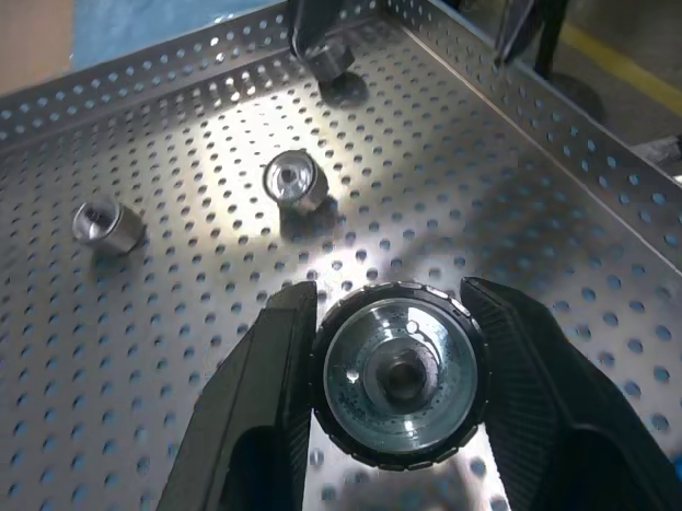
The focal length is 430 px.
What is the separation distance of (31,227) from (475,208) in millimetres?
303

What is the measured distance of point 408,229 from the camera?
0.25 m

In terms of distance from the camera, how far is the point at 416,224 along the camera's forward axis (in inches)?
9.75

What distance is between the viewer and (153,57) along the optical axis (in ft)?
1.17

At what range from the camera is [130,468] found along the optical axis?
7.67 inches

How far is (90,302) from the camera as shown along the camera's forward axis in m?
0.25

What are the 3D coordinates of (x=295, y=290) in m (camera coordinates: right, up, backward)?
(-0.011, -0.008, -0.099)

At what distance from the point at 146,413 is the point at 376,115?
0.792ft

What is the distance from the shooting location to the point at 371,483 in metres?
0.17

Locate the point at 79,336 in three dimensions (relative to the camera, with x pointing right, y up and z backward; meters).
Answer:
(-0.148, -0.046, -0.240)

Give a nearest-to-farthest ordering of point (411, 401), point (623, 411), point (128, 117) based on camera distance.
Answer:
point (623, 411), point (411, 401), point (128, 117)

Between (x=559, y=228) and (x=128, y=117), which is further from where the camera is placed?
(x=128, y=117)

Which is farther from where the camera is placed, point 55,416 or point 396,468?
point 55,416

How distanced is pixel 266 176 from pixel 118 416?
0.15 meters

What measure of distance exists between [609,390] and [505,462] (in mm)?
27

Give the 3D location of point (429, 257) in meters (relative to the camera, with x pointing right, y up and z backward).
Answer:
(0.048, -0.001, -0.233)

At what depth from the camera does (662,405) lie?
0.563ft

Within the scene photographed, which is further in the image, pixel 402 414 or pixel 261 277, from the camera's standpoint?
pixel 261 277

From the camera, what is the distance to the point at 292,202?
0.25m

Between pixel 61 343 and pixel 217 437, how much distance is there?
22.8 cm

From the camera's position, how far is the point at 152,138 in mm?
336

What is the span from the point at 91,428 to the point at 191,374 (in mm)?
54

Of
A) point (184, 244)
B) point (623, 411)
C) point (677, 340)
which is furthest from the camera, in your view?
point (184, 244)
